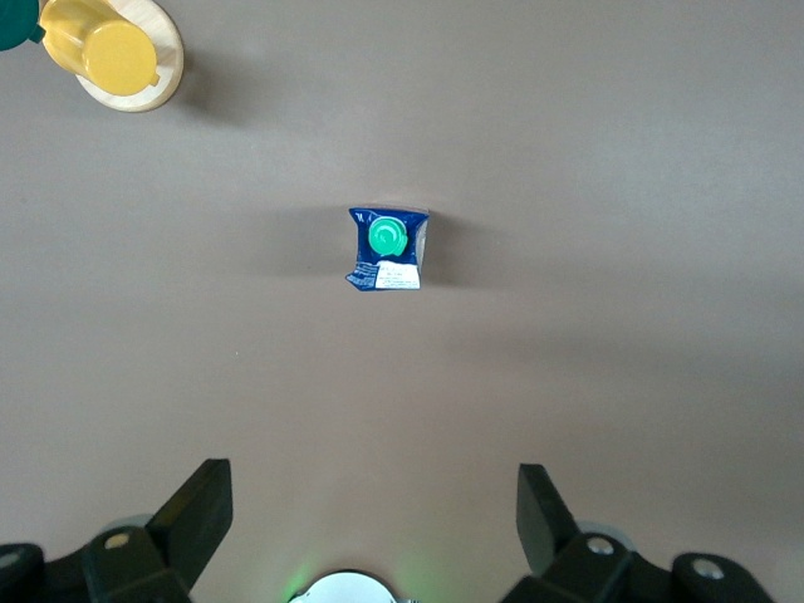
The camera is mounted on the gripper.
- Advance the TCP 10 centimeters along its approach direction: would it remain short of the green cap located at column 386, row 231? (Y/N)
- Y
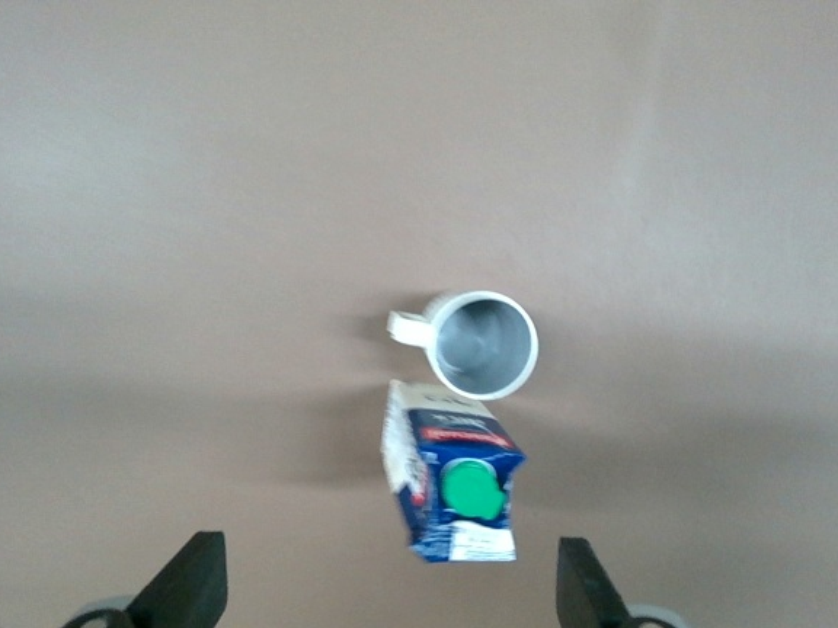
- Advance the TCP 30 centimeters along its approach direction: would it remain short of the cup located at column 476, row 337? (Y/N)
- Y
